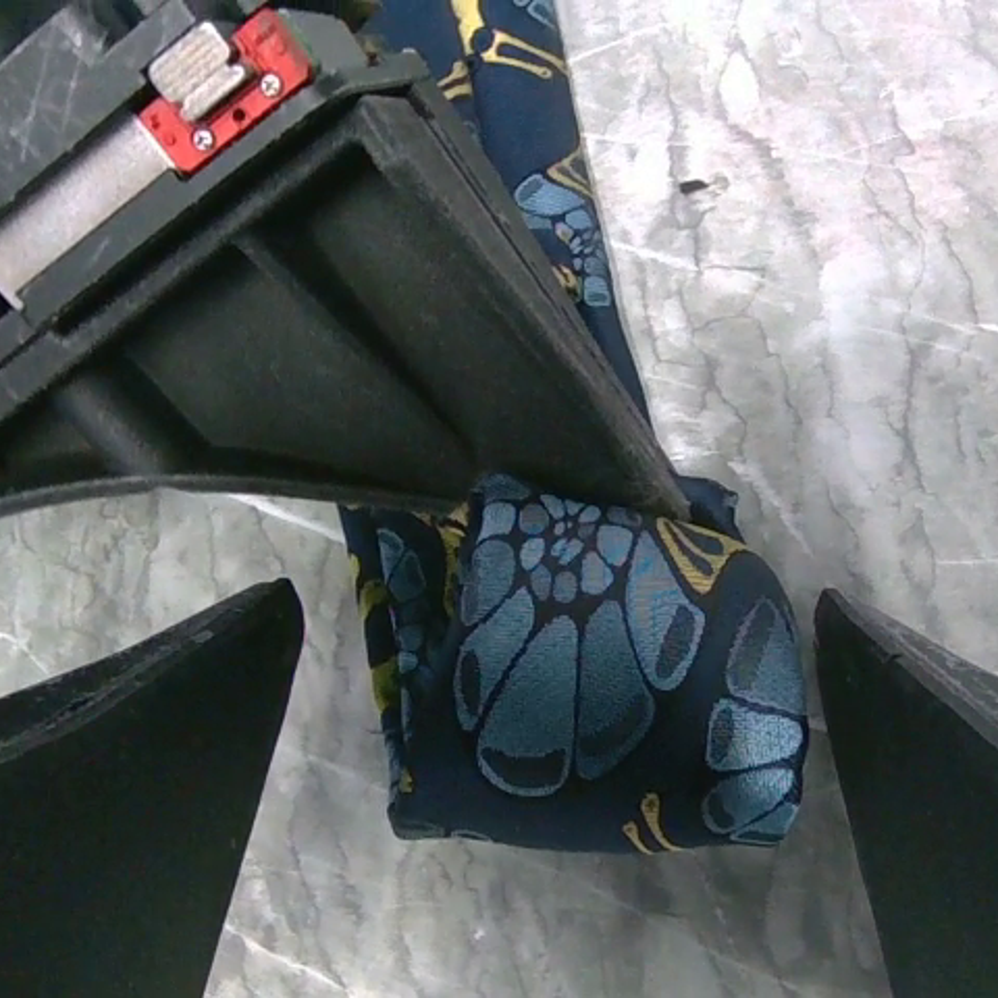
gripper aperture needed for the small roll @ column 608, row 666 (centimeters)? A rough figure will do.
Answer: approx. 5 centimeters
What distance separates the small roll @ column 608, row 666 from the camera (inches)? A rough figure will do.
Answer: approx. 5 inches
